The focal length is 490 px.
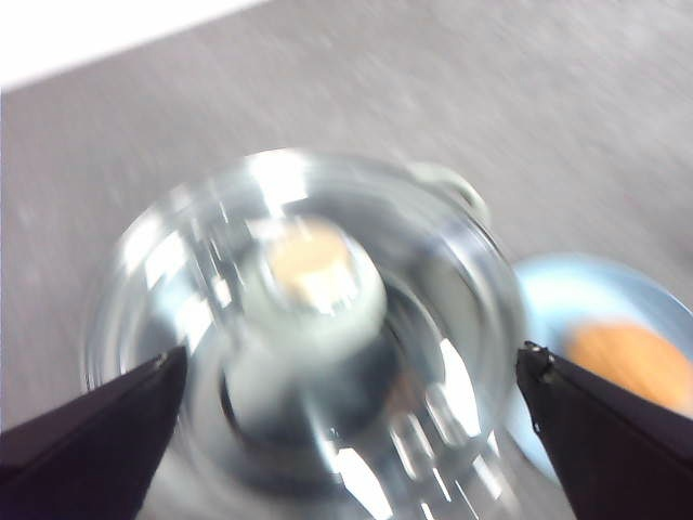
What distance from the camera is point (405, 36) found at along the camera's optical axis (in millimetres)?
639

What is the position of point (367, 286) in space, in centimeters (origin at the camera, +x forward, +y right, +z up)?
(25.0, 0.7, -1.3)

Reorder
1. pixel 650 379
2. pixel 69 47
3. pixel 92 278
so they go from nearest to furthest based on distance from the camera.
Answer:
pixel 650 379 < pixel 92 278 < pixel 69 47

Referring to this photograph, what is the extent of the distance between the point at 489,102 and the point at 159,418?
0.550 meters

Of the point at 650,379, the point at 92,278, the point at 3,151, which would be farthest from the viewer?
the point at 3,151

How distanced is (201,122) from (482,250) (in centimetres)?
37.2

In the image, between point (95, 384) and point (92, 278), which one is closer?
point (95, 384)

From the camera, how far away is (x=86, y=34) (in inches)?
22.86

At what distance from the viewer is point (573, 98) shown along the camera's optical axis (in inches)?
22.89

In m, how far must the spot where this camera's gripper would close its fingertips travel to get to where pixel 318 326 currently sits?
0.107

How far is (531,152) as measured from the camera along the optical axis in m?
0.533

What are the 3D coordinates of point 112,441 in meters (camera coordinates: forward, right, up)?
(0.095, -0.047, -0.035)

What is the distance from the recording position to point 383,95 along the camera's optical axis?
0.575 meters

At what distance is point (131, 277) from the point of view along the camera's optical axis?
11.32 inches

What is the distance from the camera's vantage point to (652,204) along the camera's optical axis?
1.638 feet

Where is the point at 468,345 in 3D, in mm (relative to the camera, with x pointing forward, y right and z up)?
(302, 70, -52)

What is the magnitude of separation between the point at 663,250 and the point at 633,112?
19.4 centimetres

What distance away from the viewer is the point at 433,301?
1.069 feet

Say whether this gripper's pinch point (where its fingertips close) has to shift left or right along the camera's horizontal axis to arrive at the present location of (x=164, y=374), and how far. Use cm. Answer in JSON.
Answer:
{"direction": "left", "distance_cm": 4.4}

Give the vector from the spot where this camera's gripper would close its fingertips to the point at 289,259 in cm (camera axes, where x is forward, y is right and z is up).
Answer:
(9.5, -3.0, 2.7)

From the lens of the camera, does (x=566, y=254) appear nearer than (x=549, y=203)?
Yes

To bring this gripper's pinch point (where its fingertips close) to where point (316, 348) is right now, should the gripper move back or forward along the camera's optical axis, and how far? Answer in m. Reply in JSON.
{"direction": "forward", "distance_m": 0.106}

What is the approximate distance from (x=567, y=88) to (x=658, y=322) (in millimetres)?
309

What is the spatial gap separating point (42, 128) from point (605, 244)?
0.597 m

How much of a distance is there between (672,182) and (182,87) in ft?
1.802

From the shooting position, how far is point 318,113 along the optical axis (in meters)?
0.558

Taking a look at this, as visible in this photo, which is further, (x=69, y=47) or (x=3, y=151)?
(x=69, y=47)
